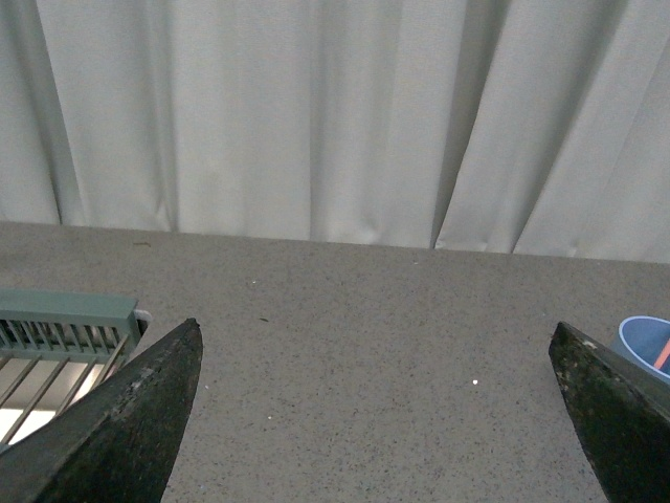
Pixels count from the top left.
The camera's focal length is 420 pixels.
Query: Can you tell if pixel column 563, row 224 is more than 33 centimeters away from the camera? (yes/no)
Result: yes
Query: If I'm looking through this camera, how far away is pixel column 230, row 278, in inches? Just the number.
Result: 22
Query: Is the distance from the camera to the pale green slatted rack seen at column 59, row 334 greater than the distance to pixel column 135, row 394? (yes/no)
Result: yes
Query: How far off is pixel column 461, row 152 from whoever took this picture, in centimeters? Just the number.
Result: 59
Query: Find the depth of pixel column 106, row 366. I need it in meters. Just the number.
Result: 0.46
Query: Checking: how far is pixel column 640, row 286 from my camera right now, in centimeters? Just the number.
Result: 62
